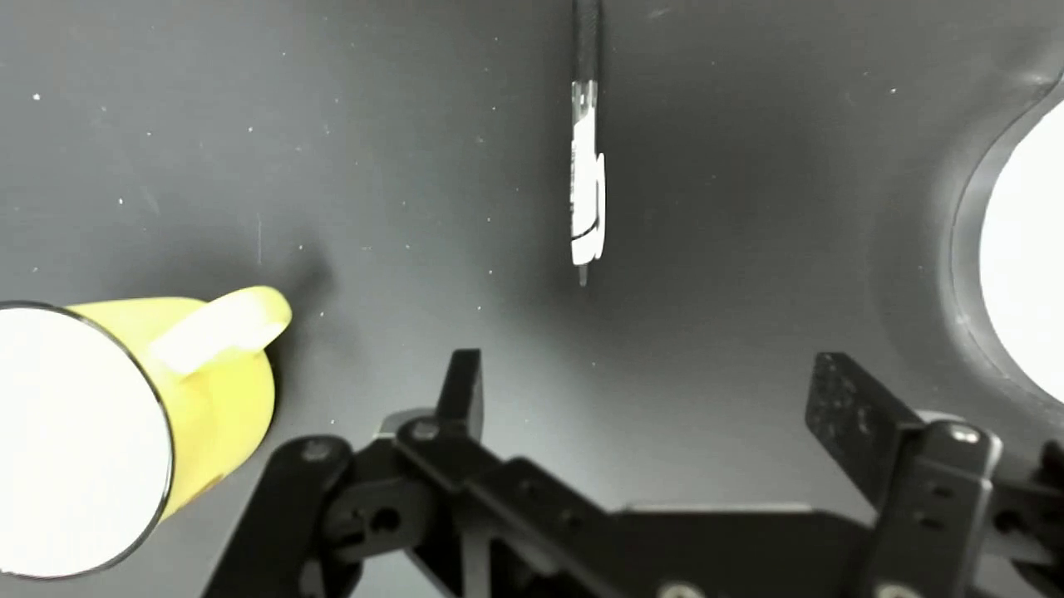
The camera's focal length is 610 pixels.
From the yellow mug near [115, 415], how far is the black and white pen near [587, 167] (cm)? 19.8 centimetres.
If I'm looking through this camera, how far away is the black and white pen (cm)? 26.5 centimetres.
